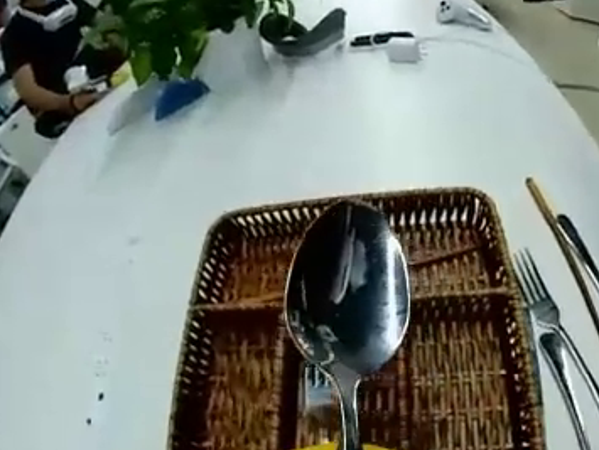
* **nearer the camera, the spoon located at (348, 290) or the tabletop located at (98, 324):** the spoon
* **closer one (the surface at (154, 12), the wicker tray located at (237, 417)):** the wicker tray located at (237, 417)
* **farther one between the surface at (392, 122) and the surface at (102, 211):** the surface at (102, 211)
